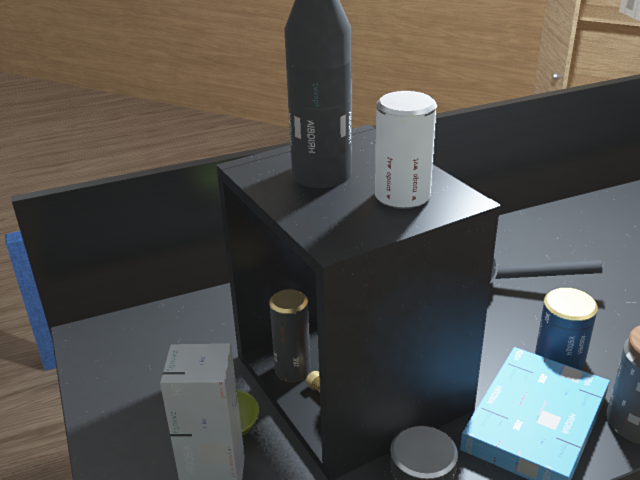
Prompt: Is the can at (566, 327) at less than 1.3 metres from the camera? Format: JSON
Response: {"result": true}

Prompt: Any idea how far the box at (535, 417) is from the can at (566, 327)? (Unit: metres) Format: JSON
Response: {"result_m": 0.145}

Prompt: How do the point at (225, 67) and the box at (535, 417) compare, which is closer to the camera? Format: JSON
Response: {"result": "box at (535, 417)"}

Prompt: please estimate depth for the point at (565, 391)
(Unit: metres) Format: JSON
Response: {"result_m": 1.006}

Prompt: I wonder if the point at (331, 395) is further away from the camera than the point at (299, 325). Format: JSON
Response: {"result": false}

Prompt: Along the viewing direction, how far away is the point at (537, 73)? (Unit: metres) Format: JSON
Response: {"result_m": 2.664}

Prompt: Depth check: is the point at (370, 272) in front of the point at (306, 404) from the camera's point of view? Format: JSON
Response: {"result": true}

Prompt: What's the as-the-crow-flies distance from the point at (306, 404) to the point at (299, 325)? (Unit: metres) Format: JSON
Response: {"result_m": 0.115}

